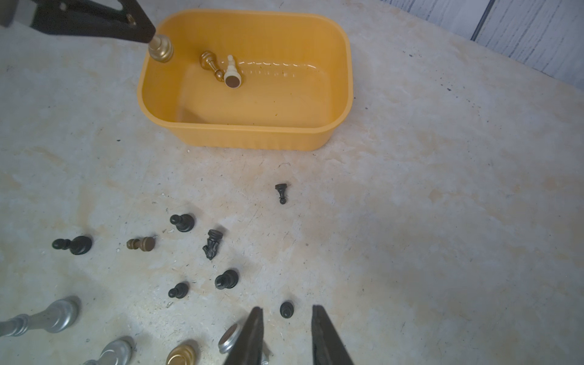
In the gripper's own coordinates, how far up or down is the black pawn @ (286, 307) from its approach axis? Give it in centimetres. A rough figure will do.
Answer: 12 cm down
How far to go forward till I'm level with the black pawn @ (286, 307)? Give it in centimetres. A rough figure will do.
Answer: approx. 9 cm
